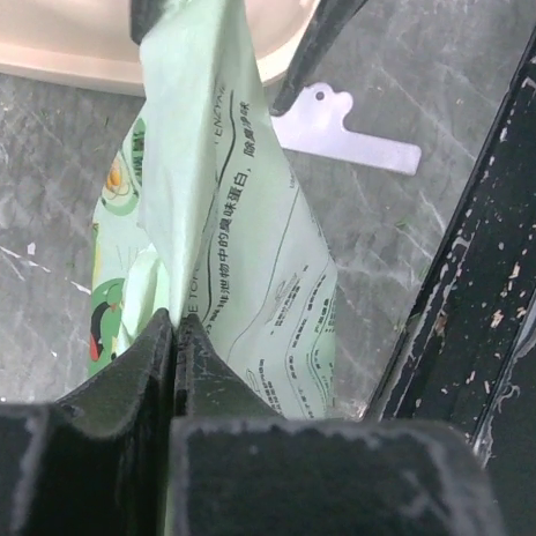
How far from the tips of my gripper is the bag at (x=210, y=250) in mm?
~25 millimetres.
